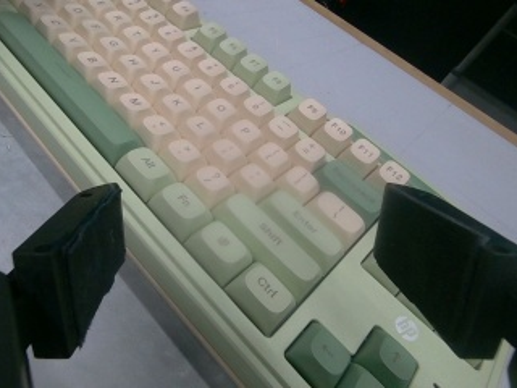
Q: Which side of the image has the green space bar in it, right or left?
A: Left.
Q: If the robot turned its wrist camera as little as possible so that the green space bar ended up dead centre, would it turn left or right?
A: Left.
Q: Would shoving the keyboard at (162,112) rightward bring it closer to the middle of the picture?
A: Yes.
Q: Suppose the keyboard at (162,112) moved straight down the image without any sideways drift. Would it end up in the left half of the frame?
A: Yes.
